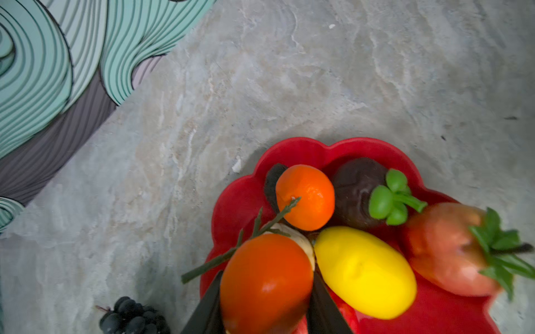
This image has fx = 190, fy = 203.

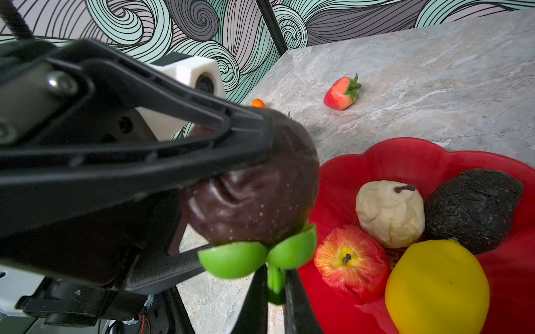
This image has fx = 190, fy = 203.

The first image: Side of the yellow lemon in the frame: right.
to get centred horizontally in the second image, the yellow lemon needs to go left.
